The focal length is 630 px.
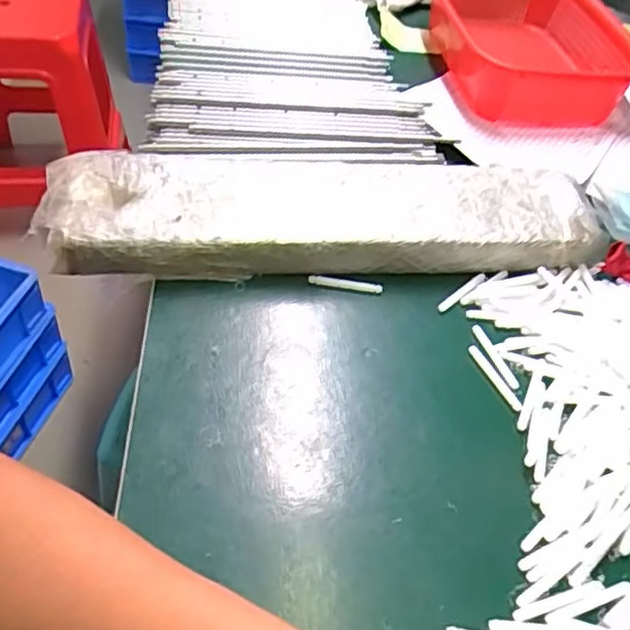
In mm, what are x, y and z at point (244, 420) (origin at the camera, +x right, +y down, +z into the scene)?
(-47, 70, 417)

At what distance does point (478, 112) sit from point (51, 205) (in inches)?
18.15

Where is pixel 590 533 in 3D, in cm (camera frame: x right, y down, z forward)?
(16.8, 13.3, 38.3)

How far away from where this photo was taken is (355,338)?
472mm

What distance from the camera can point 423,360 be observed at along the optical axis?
1.546 feet

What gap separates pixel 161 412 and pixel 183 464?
42mm

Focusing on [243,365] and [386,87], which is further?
[386,87]

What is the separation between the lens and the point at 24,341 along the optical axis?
1.07 metres

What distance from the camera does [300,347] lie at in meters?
0.46

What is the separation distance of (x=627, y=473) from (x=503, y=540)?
99mm

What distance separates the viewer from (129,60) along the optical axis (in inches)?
86.31

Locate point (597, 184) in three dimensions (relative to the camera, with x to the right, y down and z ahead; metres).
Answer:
(0.278, -0.128, 0.619)

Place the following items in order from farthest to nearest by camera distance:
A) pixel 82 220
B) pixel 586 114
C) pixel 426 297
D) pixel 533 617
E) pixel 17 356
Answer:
pixel 17 356 > pixel 586 114 > pixel 426 297 > pixel 82 220 > pixel 533 617

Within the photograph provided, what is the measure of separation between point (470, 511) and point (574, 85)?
48.7 cm

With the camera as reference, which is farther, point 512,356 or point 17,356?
point 17,356

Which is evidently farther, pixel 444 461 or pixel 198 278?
pixel 198 278

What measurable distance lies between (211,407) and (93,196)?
0.20m

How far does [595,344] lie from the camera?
1.569 feet

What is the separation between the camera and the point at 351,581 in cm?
35.6

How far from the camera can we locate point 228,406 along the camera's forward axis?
1.385 ft

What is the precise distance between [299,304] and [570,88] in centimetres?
40.0

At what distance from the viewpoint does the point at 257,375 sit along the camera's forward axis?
44.0 cm

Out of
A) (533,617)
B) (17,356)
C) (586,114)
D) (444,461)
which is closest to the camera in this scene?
(533,617)
